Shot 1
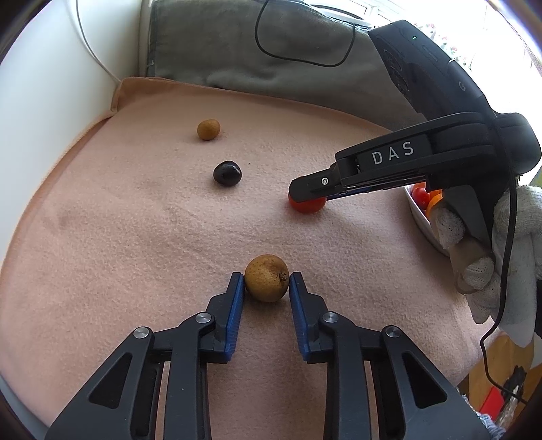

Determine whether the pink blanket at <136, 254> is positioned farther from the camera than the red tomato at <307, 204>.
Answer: no
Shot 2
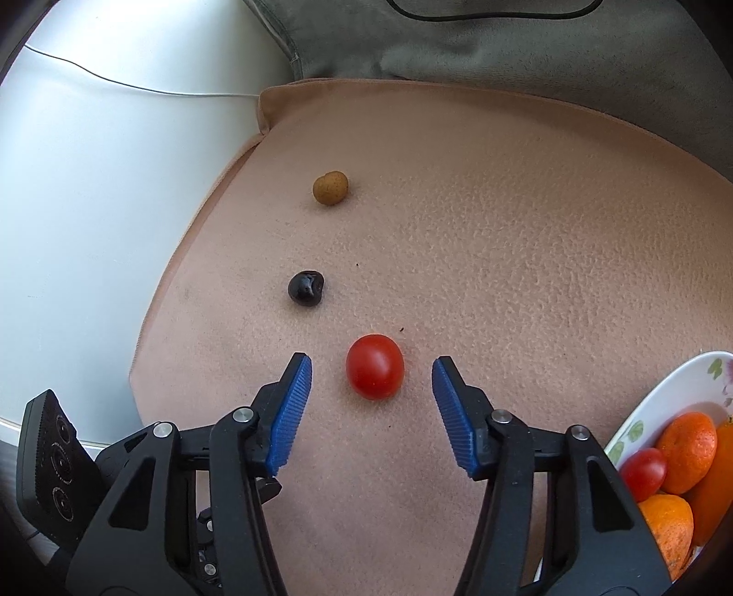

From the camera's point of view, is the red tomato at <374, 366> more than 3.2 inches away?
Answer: yes
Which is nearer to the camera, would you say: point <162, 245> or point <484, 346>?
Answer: point <484, 346>
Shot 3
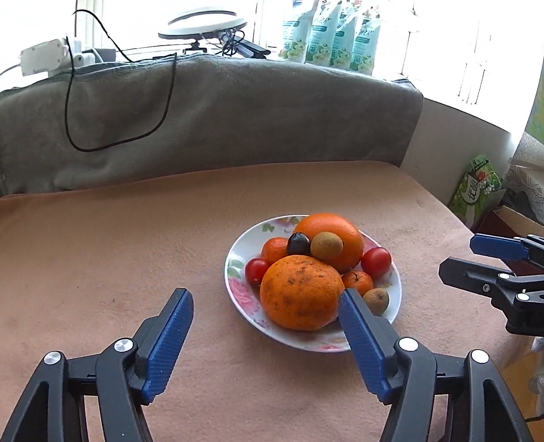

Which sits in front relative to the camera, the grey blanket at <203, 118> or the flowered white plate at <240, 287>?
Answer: the flowered white plate
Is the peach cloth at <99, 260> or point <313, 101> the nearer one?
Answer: the peach cloth at <99, 260>
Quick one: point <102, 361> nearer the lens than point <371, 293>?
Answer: yes
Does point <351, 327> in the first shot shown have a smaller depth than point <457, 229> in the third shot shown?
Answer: yes
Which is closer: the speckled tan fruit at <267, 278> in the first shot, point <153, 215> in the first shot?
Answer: the speckled tan fruit at <267, 278> in the first shot
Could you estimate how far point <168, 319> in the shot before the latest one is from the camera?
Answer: about 9.9 inches
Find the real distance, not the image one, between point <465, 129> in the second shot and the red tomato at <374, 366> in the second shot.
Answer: about 7.2 inches
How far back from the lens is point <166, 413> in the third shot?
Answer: about 5.9 inches
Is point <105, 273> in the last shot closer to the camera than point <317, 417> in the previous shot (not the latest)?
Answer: no
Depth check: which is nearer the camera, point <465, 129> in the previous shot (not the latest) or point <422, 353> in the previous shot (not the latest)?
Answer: point <422, 353> in the previous shot (not the latest)
